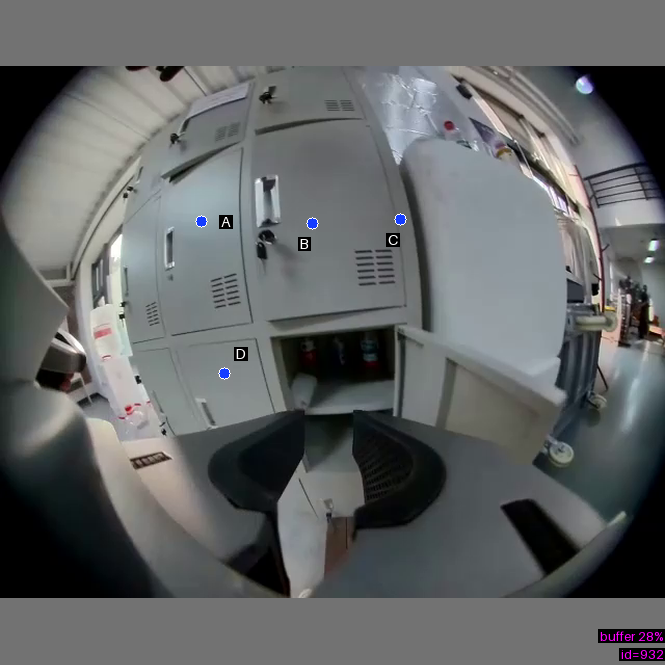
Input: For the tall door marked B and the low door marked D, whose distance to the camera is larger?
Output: low door
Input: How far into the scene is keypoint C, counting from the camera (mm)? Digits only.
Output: 233
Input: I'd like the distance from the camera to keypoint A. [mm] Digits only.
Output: 245
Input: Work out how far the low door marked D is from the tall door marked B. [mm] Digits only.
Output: 360
